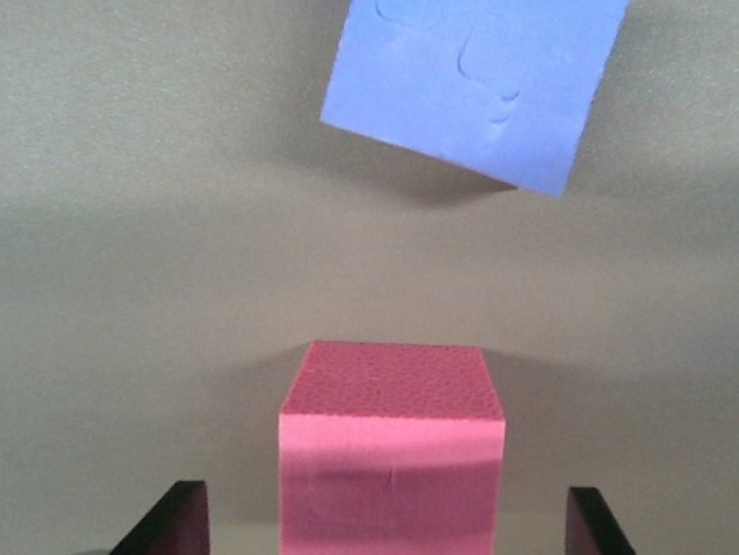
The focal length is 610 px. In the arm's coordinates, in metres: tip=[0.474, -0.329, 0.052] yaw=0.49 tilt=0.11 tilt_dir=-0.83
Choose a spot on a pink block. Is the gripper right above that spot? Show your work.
Pink block: at (392, 430)
Going straight down, the gripper lands at: (388, 517)
Offset right in the image: about 0.002 m
Offset up in the image: about 0.026 m
Image right, in the arm's axes = (cos(yaw), sin(yaw)) = (cos(0.49), sin(0.49)) = (0.882, 0.471)
Image up, in the arm's axes = (-sin(yaw), cos(yaw)) = (-0.471, 0.882)
Move = offset right * image right + offset up * image up = 0.002 * (0.882, 0.471) + 0.026 * (-0.471, 0.882) = (-0.010, 0.024) m
Target = tip + move = (0.474, -0.329) + (-0.010, 0.024) = (0.464, -0.305) m
Distance to move = sqrt((-0.010)^2 + 0.024^2) = 0.026 m
Lined up (within 0.02 m)? 0.026 >= 0.02, so no
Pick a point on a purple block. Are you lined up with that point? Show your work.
Purple block: at (489, 5)
Going straight down, the gripper lands at: (388, 517)
Offset right in the image: about 0.026 m
Offset up in the image: about 0.128 m
Image right, in the arm's axes = (cos(yaw), sin(yaw)) = (cos(0.49), sin(0.49)) = (0.882, 0.471)
Image up, in the arm's axes = (-sin(yaw), cos(yaw)) = (-0.471, 0.882)
Move = offset right * image right + offset up * image up = 0.026 * (0.882, 0.471) + 0.128 * (-0.471, 0.882) = (-0.037, 0.125) m
Target = tip + move = (0.474, -0.329) + (-0.037, 0.125) = (0.437, -0.204) m
Distance to move = sqrt((-0.037)^2 + 0.125^2) = 0.130 m
Lined up (within 0.02 m)? 0.130 >= 0.02, so no
